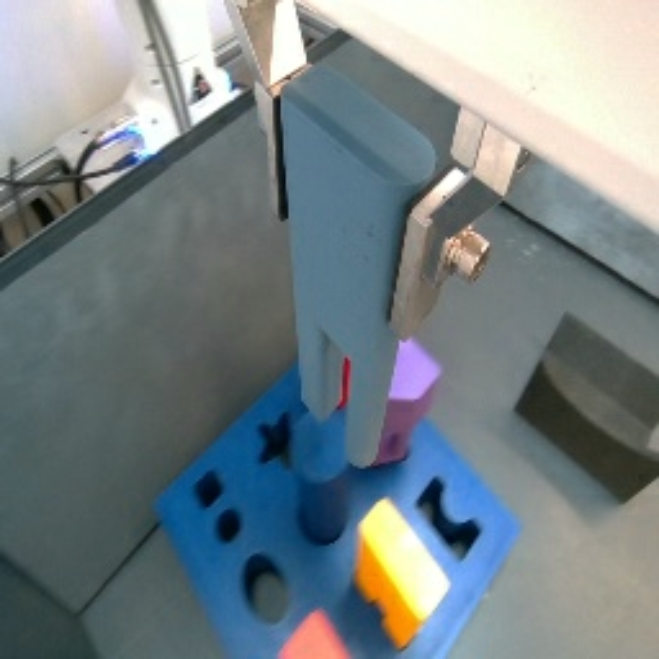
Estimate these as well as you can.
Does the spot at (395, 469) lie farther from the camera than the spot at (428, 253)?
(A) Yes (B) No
(A)

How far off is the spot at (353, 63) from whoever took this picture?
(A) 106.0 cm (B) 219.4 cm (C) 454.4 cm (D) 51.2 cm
(D)

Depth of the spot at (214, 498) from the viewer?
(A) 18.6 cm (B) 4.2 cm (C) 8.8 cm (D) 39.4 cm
(D)

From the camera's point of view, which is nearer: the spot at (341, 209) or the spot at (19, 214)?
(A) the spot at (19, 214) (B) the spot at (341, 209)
(B)

